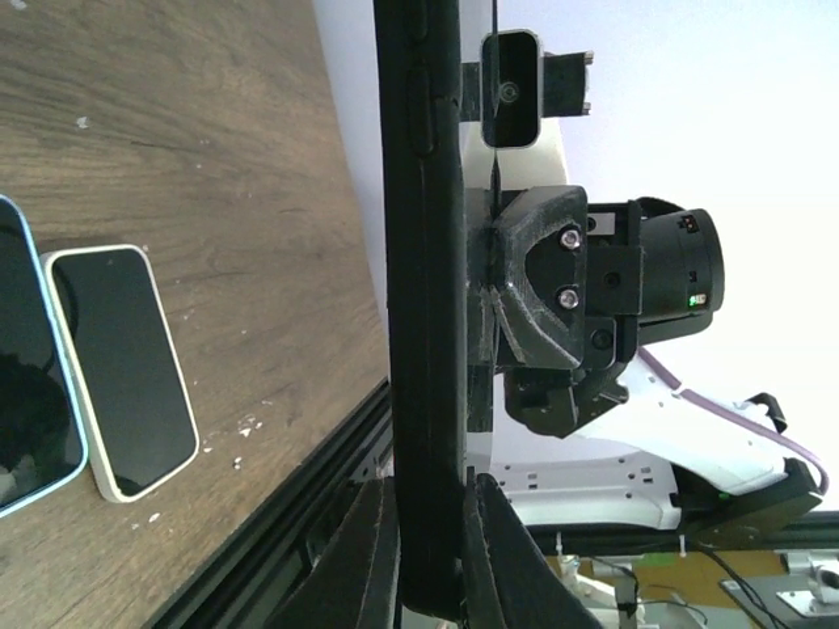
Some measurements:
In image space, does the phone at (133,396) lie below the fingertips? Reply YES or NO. NO
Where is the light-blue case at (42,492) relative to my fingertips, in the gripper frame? Left: 19.0 centimeters, down: 11.2 centimeters, forward: 12.0 centimeters
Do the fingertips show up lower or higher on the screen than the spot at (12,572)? Higher
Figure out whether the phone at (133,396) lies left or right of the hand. Left
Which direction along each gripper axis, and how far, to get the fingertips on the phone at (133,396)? Left: 18.1 centimeters, down: 10.4 centimeters, forward: 19.3 centimeters
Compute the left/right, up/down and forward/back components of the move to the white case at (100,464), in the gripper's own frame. Left: 18.4 centimeters, down: 12.4 centimeters, forward: 15.4 centimeters
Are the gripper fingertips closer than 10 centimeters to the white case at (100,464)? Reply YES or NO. NO
